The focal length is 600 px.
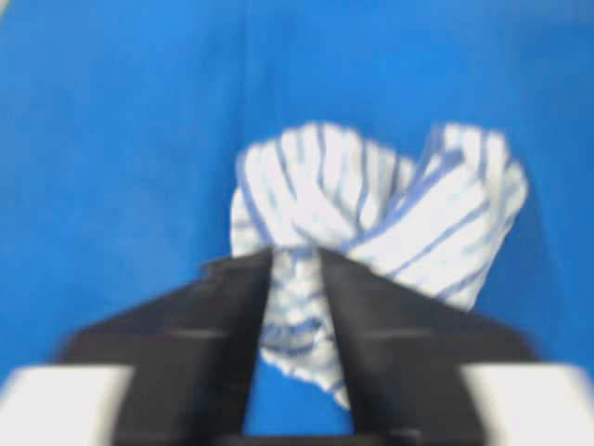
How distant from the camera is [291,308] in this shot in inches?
12.55

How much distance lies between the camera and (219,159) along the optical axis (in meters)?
0.365

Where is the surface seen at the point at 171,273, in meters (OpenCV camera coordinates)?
(-0.069, 0.024, 0.343)

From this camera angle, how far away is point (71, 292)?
0.351 metres

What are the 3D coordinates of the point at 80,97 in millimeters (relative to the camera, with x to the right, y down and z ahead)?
(-141, -89, 398)

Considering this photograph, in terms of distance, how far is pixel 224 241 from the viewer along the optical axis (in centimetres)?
35.0

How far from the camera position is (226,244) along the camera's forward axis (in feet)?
1.145

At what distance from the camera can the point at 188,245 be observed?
1.143ft

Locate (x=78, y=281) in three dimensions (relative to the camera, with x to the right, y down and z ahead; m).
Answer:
(-0.125, 0.029, 0.352)

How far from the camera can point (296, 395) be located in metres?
0.327

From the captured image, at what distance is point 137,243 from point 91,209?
4.0 centimetres

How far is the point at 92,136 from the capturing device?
386 mm

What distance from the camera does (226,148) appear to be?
1.203 ft
